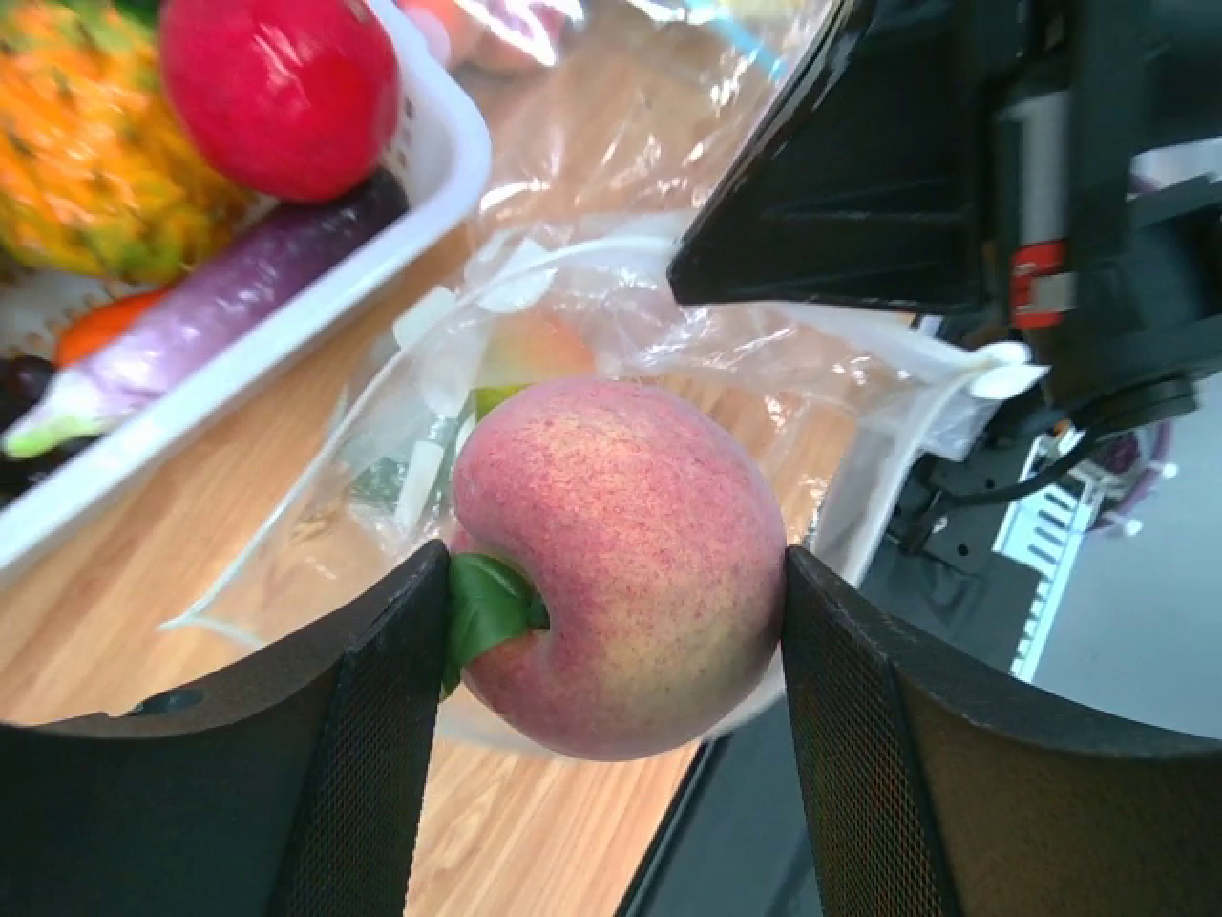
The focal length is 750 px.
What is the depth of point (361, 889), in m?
0.092
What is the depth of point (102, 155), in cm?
25.6
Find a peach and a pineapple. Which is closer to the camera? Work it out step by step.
Peach: pixel (600, 486), depth ≈ 12.2 cm
Pineapple: pixel (107, 191), depth ≈ 26.0 cm
Comparison: 12.2 < 26.0
Closer to the camera: peach
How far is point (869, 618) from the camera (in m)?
0.106
